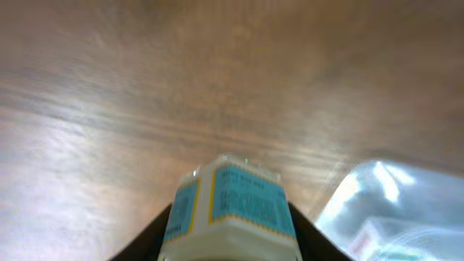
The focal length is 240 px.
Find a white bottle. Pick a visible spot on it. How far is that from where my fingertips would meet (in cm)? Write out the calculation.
Where the fingertips would meet: at (230, 214), depth ~ 9.5 cm
White bottle: at (230, 225), depth ~ 6.5 cm
Ahead = object depth - fingertip depth = 6.5 - 9.5 = -3.0 cm
Right of the fingertips ~ 0.0 cm
Down from the fingertips ~ -0.8 cm
Total distance = sqrt(ahead**2 + right**2 + down**2) = sqrt((-3.0)**2 + 0.0**2 + (-0.8)**2) = 3.1 cm
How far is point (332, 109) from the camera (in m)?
0.161
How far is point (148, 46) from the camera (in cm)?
14.2
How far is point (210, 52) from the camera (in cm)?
14.4
